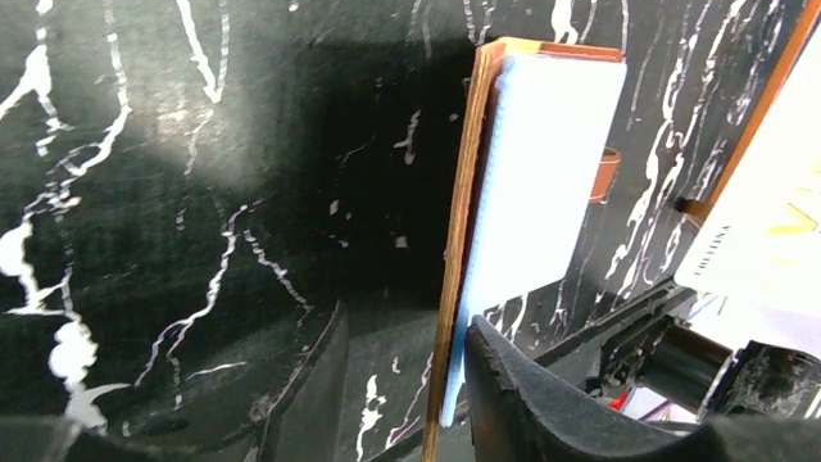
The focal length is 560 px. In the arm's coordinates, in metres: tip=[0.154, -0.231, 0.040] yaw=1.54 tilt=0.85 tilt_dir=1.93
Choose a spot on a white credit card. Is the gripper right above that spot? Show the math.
White credit card: at (820, 198)
Spot straight below the gripper: (335, 279)
Offset right in the image ≈ 0.093 m
Offset up in the image ≈ 0.028 m
Image right, in the arm's axes = (cos(yaw), sin(yaw)) = (cos(1.54), sin(1.54)) = (0.031, 1.000)
Image up, in the arm's axes = (-sin(yaw), cos(yaw)) = (-1.000, 0.031)
Move = offset right · image right + offset up · image up = 0.093 · (0.031, 1.000) + 0.028 · (-1.000, 0.031) = (-0.025, 0.094) m
Target = tip + move = (0.154, -0.231) + (-0.025, 0.094) = (0.129, -0.137) m
Distance to move = √((-0.025)² + 0.094²) = 0.097 m
Lined up (within 0.02 m)? 0.097 ≥ 0.02, so no
